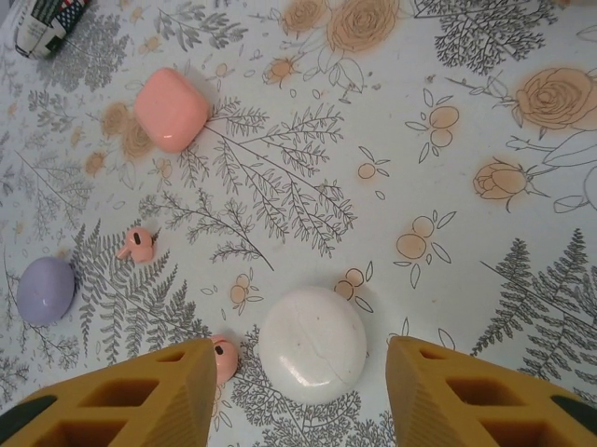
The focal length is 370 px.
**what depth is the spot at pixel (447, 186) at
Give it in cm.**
16.0cm

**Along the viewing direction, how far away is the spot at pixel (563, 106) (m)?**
0.146m

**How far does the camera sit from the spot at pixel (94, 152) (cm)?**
29.8cm

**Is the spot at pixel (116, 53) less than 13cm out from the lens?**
No

